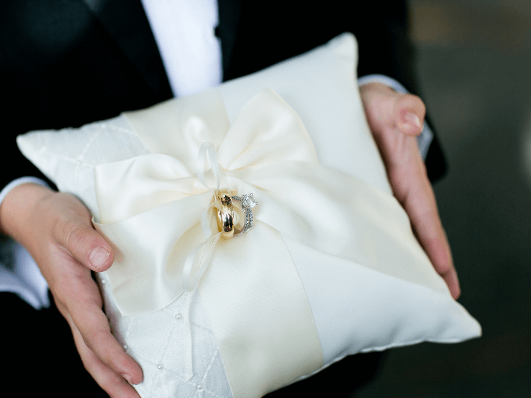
Can I get the width of the pair of wedding rings, in millimeters?
23 millimeters or so.
Which has more distance from the camera: the white dress shirt cuff at x=10, y=258 or the pair of wedding rings?
The white dress shirt cuff, it's more distant.
Check the length of the satin ribbon loop at x=214, y=165. In millimeters, please.
It comes to about 24 millimeters.
Before I do anything, I need to know how wide the white satin bow is. In millimeters, please.
Roughly 175 millimeters.
